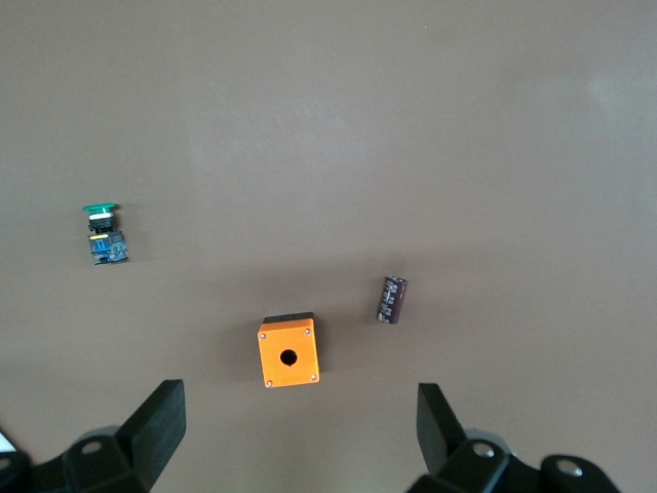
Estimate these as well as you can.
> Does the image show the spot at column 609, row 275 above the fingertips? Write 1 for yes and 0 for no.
1.
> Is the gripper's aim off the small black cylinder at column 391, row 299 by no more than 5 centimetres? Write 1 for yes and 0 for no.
0
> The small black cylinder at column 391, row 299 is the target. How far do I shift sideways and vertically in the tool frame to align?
9.8 centimetres right / 5.5 centimetres down.
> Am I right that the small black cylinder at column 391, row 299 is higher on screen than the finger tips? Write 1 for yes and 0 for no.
1.
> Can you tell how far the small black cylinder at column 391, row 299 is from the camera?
54.7 centimetres.
